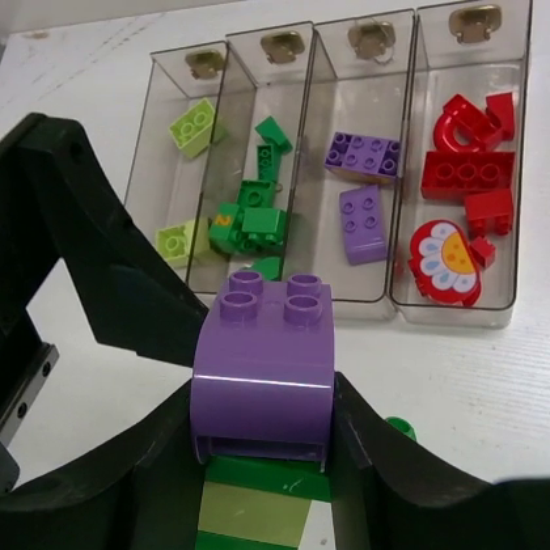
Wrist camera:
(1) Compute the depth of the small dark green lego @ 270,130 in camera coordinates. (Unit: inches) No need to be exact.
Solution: 18 inches
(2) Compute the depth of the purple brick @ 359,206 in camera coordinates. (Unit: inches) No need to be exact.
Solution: 16 inches
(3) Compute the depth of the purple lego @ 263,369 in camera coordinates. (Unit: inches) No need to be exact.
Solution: 5 inches
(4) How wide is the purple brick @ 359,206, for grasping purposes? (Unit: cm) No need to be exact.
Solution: 3 centimeters
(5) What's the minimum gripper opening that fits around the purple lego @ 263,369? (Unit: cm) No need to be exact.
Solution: 3 centimeters
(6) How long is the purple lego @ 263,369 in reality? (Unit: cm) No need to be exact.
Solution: 5 centimeters
